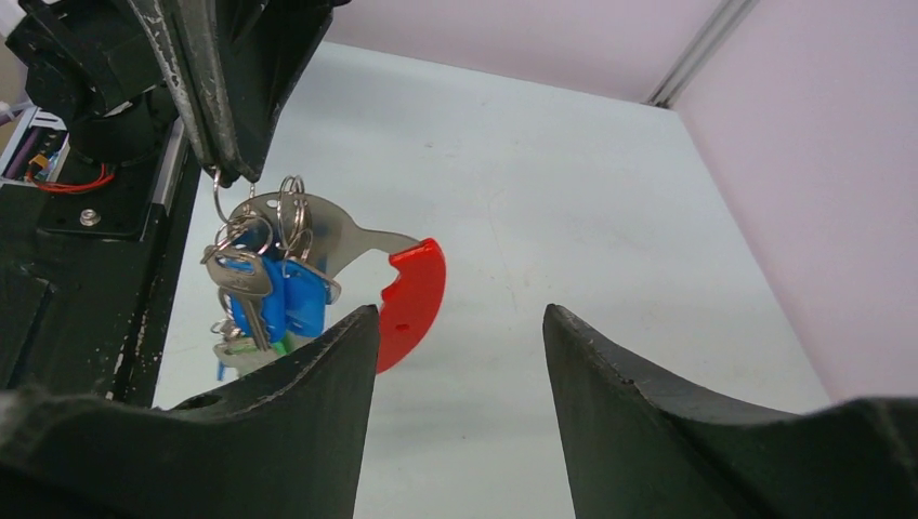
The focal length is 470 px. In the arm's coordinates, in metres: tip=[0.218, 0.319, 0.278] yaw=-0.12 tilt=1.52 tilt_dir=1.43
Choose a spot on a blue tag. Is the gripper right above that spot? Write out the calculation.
Blue tag: at (272, 303)
Where the gripper would land: (353, 477)
Error right in the picture: about -0.061 m
Error up in the picture: about 0.014 m
Picture right, in the arm's axes = (cos(yaw), sin(yaw)) = (cos(-0.12), sin(-0.12)) = (0.993, -0.120)
Picture up, in the arm's axes = (-sin(yaw), cos(yaw)) = (0.120, 0.993)
Move = error right * picture right + error up * picture up = -0.061 * (0.993, -0.120) + 0.014 * (0.120, 0.993) = (-0.059, 0.021) m
Target = tip + move = (0.218, 0.319) + (-0.059, 0.021) = (0.159, 0.340) m
Distance to move = sqrt((-0.059)^2 + 0.021^2) = 0.063 m
Lined up (within 0.02 m)? 0.063 >= 0.02, so no
